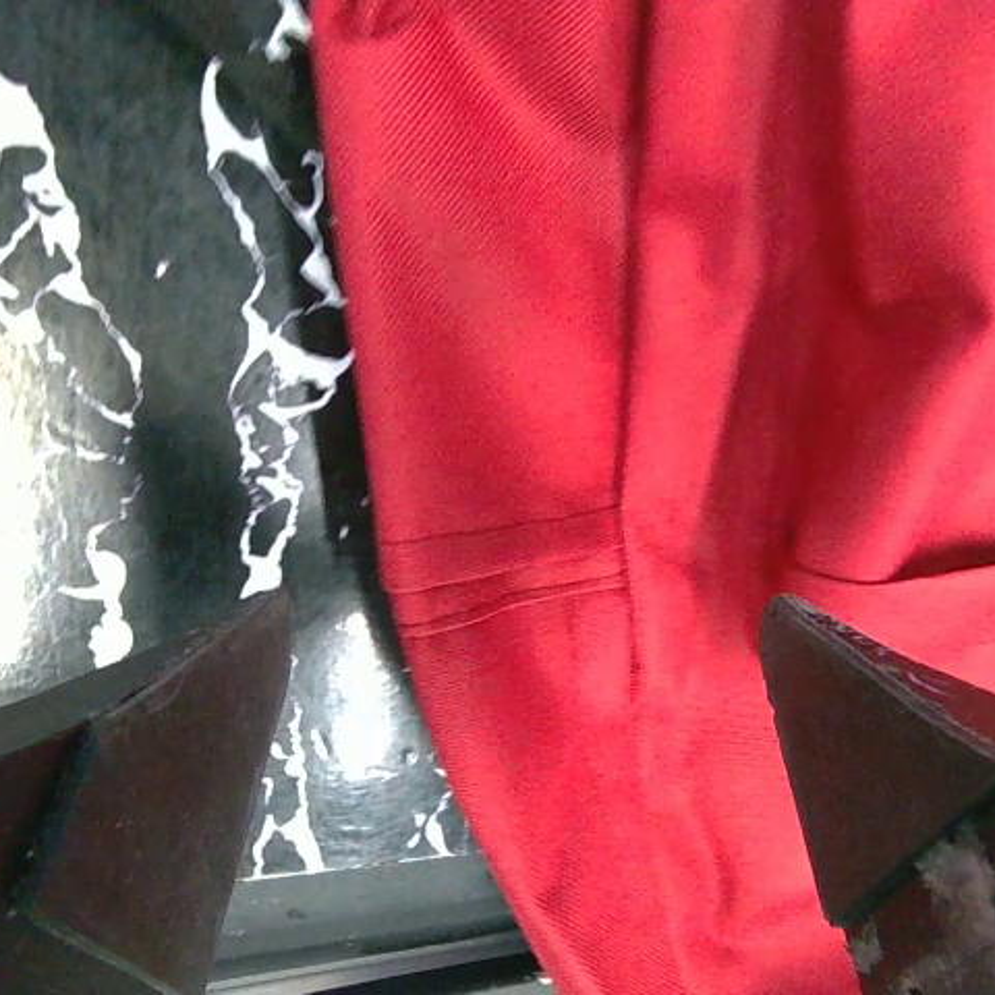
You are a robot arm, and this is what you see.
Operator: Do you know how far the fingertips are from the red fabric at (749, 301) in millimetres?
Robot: 85 millimeters.
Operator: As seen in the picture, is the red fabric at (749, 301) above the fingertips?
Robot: Yes.
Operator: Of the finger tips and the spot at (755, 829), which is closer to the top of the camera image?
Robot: The finger tips.
